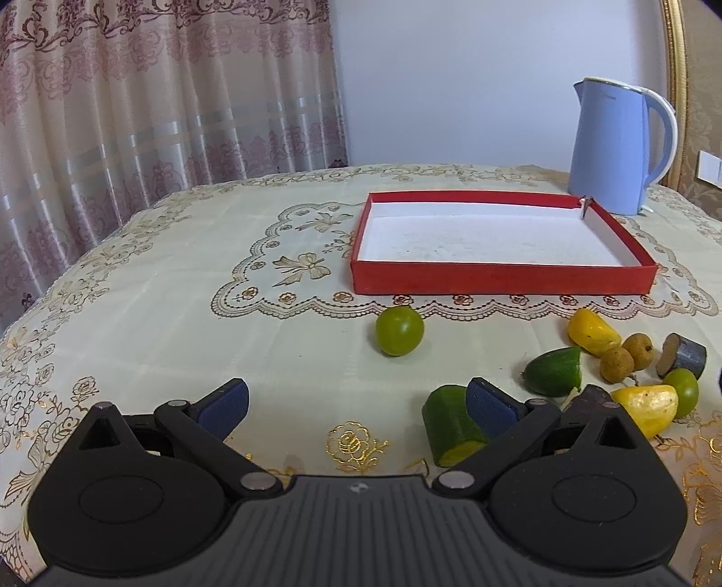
What's the distance from my viewpoint to the point at (x=369, y=152)? Roughly is fine.
Answer: 1.34 m
Estimate how far from the lens the point at (x=435, y=50) is. Roughly is fine.
Answer: 0.97 m
Depth reading at the cloth-covered bench @ (x=157, y=316)? Roughly is fine.
Answer: 0.30 m
Depth reading at the point at (x=135, y=225)? Roughly is fine.
Answer: 0.57 m
Looking at this photo, what's the depth of the point at (x=316, y=389)? Roughly is fine.
Answer: 0.22 m
